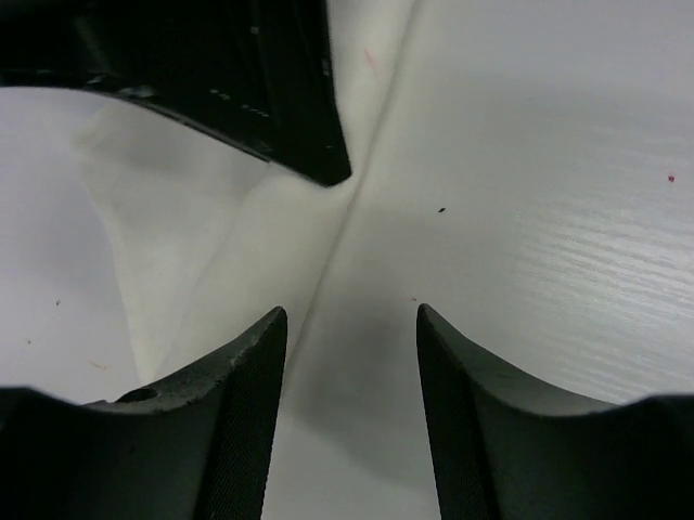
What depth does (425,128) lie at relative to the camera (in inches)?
6.80

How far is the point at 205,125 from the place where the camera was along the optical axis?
4.62 inches

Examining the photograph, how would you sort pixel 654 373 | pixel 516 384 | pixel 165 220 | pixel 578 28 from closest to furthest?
pixel 516 384 → pixel 654 373 → pixel 578 28 → pixel 165 220

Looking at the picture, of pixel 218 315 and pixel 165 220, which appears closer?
pixel 218 315

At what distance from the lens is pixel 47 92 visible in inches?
10.15

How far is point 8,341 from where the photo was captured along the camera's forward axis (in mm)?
243

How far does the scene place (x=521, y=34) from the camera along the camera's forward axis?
164 millimetres

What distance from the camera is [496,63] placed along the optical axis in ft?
0.546

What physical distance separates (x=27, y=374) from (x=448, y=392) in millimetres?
247

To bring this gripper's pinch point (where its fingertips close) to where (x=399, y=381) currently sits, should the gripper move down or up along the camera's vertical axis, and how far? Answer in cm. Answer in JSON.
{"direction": "down", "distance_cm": 2.8}

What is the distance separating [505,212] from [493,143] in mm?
28

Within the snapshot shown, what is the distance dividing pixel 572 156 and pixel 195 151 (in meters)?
0.170

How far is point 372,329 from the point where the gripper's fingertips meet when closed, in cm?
2.5

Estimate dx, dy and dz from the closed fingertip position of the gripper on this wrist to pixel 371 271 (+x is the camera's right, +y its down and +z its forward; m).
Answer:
(0.009, -0.015, 0.024)

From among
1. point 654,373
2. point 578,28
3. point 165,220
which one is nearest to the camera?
point 654,373

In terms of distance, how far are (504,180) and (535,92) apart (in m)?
0.036

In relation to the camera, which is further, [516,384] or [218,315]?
[218,315]

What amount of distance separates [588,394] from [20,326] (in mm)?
288

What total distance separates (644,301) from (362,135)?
0.385 feet

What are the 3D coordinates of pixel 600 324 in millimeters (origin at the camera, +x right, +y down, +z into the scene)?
(84, 21, 144)

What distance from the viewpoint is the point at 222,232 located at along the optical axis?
0.200 m

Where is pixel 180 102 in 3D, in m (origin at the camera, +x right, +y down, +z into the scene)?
(-0.045, -0.042, 0.110)

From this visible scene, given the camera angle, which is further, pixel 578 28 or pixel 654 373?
pixel 578 28

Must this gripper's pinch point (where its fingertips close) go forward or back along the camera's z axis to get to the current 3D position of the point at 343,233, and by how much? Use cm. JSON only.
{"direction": "forward", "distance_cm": 3.0}

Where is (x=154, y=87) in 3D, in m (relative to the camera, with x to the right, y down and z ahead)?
(-0.049, -0.043, 0.103)

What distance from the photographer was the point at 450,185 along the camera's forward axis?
6.56 inches

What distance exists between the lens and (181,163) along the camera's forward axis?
0.703ft
